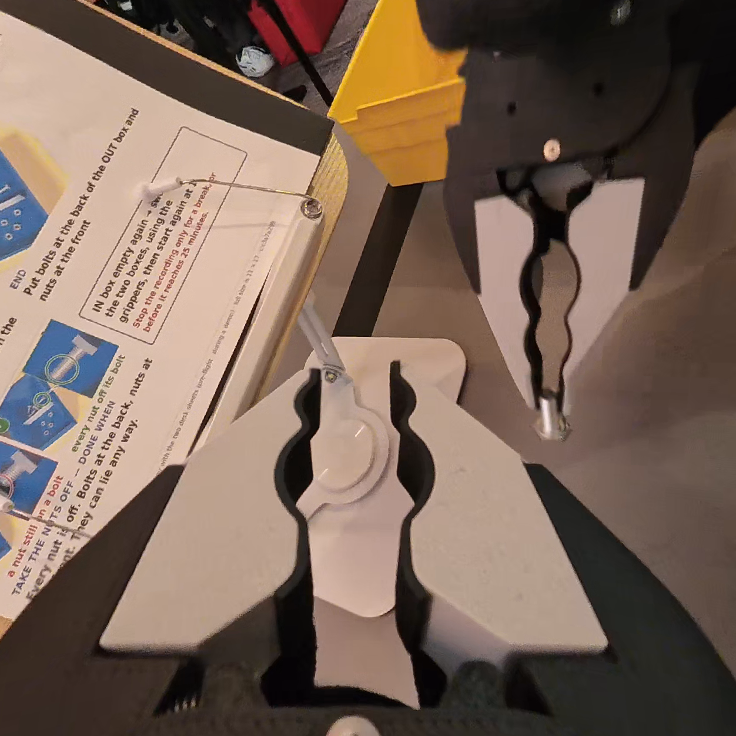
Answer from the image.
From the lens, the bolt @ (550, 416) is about 243 millimetres away.
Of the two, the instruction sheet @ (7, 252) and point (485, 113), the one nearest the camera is point (485, 113).
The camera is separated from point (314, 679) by 321 millimetres.
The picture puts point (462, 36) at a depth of 130 millimetres.
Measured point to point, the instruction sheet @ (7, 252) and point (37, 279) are 20 millimetres apart.
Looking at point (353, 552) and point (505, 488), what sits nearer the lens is point (505, 488).
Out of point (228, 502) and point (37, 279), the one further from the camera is point (37, 279).
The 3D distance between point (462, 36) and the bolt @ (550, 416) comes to 171 millimetres.
